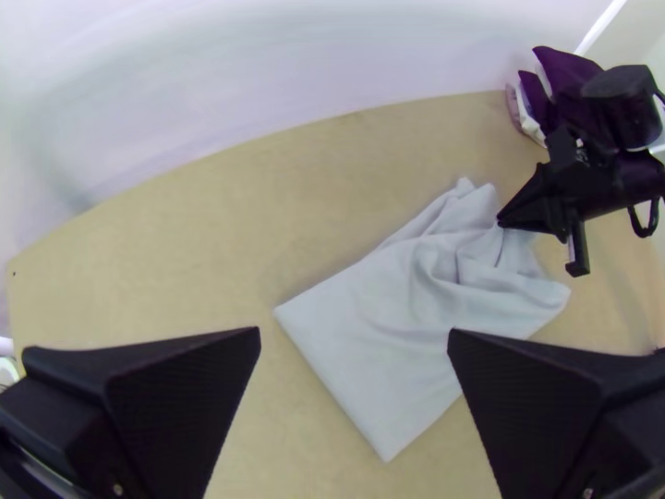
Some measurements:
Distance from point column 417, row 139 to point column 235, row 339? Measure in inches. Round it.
About 17 inches
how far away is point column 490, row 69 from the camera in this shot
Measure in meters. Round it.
About 0.61 meters
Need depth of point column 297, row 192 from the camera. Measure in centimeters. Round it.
About 39 centimeters
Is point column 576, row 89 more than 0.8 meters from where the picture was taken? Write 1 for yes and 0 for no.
0
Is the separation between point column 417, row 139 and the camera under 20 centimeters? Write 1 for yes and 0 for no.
0
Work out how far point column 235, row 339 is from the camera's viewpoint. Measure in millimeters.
About 87 millimeters
